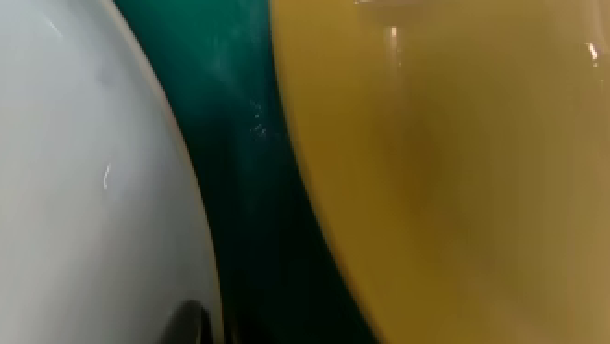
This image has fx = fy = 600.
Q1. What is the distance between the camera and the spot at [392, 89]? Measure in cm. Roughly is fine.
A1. 9 cm

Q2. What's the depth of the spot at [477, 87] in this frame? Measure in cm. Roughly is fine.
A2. 9 cm

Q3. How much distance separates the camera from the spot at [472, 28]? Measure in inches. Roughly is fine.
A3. 4 in

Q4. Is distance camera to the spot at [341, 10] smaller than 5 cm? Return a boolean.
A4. False

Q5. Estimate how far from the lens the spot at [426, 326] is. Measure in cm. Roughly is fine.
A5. 10 cm

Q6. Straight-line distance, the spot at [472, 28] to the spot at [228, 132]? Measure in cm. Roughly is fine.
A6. 4 cm

